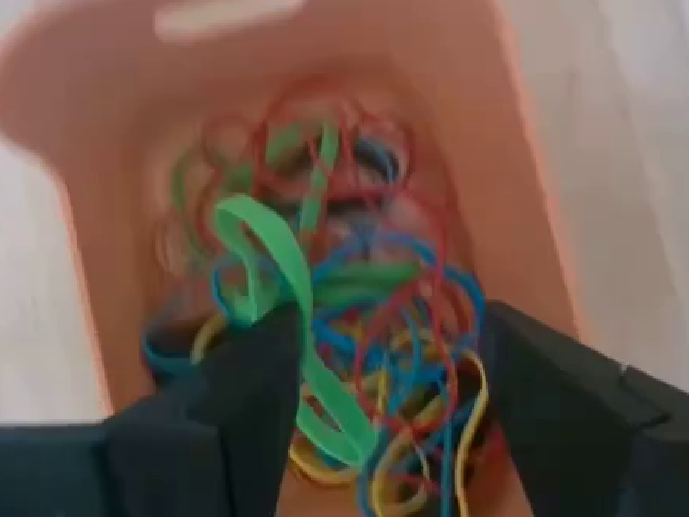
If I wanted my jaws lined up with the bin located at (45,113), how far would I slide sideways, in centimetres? left by 10.0
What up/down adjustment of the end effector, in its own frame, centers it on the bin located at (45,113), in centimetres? up by 4.1
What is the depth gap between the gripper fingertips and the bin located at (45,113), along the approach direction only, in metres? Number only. 0.064
